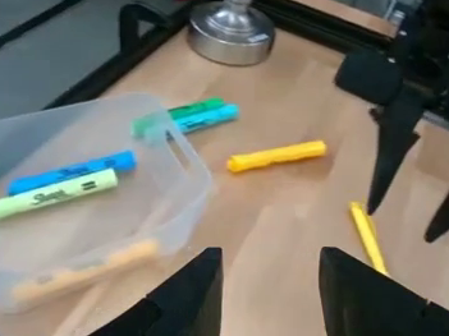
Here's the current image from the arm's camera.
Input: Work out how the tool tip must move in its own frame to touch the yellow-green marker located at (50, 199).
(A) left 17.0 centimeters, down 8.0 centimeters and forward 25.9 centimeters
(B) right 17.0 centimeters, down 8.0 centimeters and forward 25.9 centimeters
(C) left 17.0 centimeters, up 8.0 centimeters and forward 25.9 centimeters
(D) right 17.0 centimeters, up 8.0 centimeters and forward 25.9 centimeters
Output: A
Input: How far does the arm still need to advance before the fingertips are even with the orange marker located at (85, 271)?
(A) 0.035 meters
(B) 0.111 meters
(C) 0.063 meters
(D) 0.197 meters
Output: D
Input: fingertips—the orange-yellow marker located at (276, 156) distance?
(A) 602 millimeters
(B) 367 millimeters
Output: B
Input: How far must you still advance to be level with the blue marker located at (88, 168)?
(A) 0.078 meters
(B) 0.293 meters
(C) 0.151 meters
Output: B
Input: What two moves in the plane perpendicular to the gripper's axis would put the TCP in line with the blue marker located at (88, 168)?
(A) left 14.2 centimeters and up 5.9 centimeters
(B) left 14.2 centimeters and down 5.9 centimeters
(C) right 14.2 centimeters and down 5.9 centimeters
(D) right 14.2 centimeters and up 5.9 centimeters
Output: B
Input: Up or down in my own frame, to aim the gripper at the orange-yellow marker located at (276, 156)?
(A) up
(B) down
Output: B
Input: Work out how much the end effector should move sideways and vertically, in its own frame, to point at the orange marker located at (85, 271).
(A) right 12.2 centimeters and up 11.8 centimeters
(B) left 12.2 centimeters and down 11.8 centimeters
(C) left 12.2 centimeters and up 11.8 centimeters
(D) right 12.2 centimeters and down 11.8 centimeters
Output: B
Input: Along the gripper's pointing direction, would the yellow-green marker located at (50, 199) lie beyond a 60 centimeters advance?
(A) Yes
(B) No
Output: B
